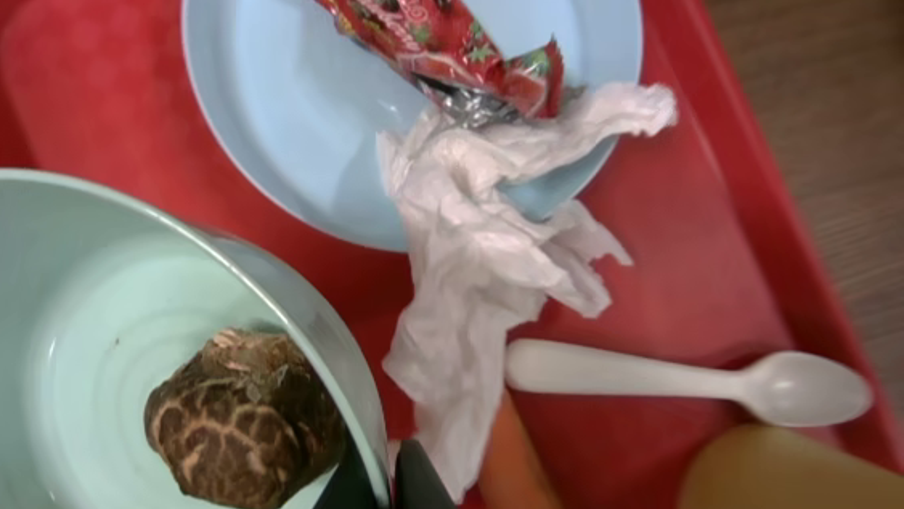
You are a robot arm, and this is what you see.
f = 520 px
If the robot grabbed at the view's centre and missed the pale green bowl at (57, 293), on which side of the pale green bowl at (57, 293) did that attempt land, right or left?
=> right
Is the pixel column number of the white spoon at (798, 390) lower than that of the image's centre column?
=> no
